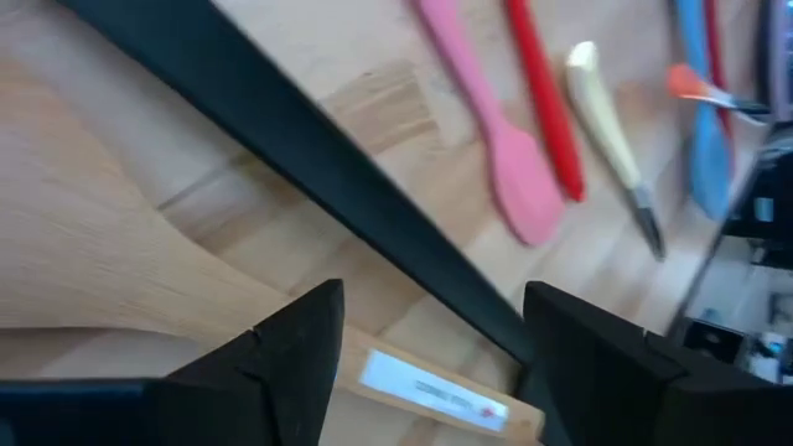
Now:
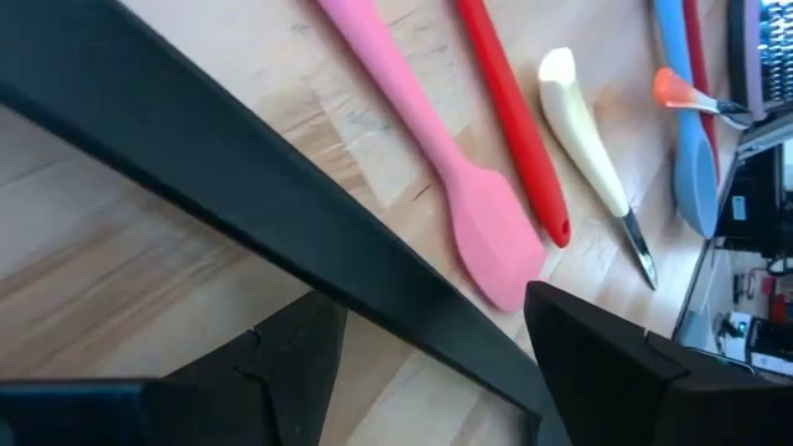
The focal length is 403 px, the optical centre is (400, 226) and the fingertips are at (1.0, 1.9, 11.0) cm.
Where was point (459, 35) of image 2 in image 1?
[508, 27]
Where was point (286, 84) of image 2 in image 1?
[392, 54]
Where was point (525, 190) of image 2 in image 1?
[551, 152]
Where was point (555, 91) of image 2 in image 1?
[579, 75]
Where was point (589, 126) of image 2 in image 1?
[606, 107]
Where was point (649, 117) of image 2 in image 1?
[667, 107]
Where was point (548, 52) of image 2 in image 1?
[576, 44]
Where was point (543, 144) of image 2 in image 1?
[566, 116]
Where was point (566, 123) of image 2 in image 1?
[587, 102]
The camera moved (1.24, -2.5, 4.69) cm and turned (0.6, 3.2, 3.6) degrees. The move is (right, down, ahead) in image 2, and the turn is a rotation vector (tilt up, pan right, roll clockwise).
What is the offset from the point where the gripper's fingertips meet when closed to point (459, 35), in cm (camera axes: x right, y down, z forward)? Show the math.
In image 1: (508, 27)
Lens distortion: small
Corrected for the turn = (508, 27) rotated by (-0.6, -3.2, -3.6) degrees = (471, 29)
Parallax in x = 471 - 459 = 12 px
Pixels from centre = 471 - 400 = 71 px
Depth = (focal length * move right - pixels from centre * move ahead) / parallax = (403 * 1.24 - 71 * 4.69) / 12 = (499.72 - 332.99) / 12 = 166.73 / 12 = 13.9 cm
Right of the camera = (x - centre x) * depth / focal length = (459 - 400) * 13.9 / 403 = 2.0 cm
Down from the camera = (y - centre y) * depth / focal length = (35 - 226) * 13.9 / 403 = -6.6 cm
Offset = (right, down, depth) - fingertips = (2.0, -6.6, 13.9) - (1.0, 1.9, 11.0) = (1.0, -8.5, 2.9) cm
Between the fingers? no
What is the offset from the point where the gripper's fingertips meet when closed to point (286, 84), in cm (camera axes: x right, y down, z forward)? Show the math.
In image 1: (392, 54)
Lens distortion: small
Corrected for the turn = (392, 54) rotated by (-0.6, -3.2, -3.6) degrees = (359, 60)
Parallax in x = 359 - 286 = 73 px
Pixels from centre = 359 - 400 = -41 px
Depth = (focal length * move right - pixels from centre * move ahead) / parallax = (403 * 1.24 - (-41) * 4.69) / 73 = (499.72 - (-192.29)) / 73 = 692.01 / 73 = 9.5 cm
Right of the camera = (x - centre x) * depth / focal length = (286 - 400) * 9.5 / 403 = -2.7 cm
Down from the camera = (y - centre y) * depth / focal length = (84 - 226) * 9.5 / 403 = -3.3 cm
Offset = (right, down, depth) - fingertips = (-2.7, -3.3, 9.5) - (1.0, 1.9, 11.0) = (-3.7, -5.2, -1.5) cm
Between the fingers? no
